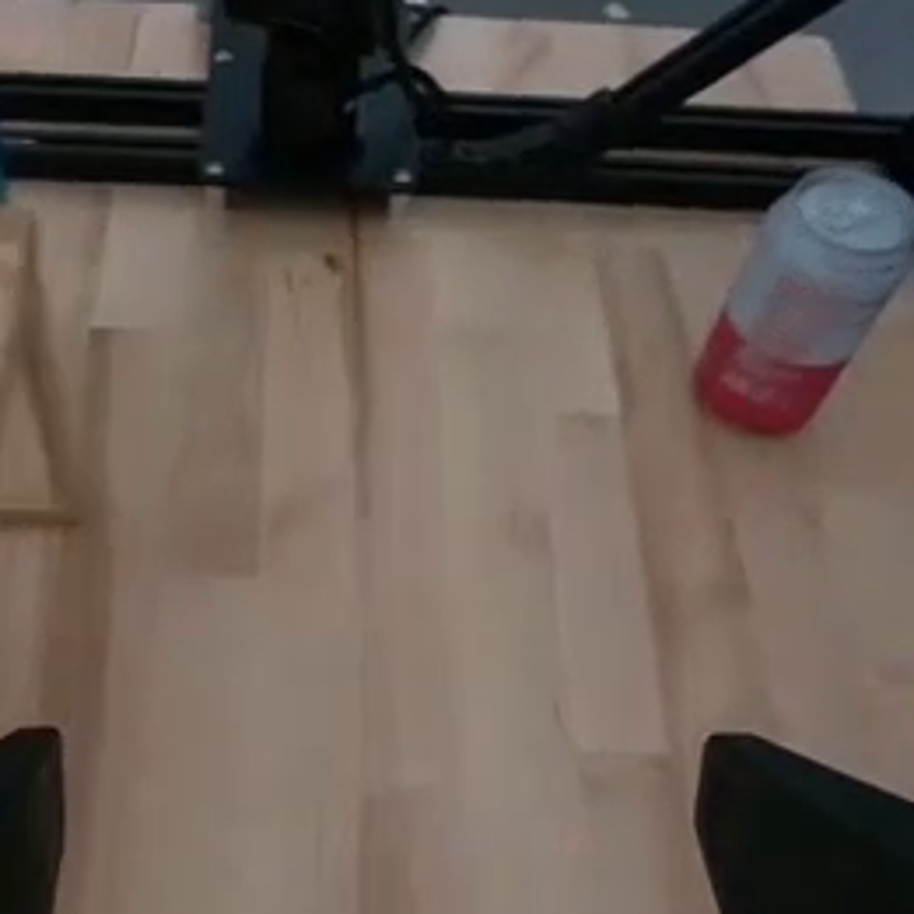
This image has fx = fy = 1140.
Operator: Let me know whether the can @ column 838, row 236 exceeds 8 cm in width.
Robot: no
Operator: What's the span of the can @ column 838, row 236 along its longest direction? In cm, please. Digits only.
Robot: 12.5
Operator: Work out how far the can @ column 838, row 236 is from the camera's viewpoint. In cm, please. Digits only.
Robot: 48.5
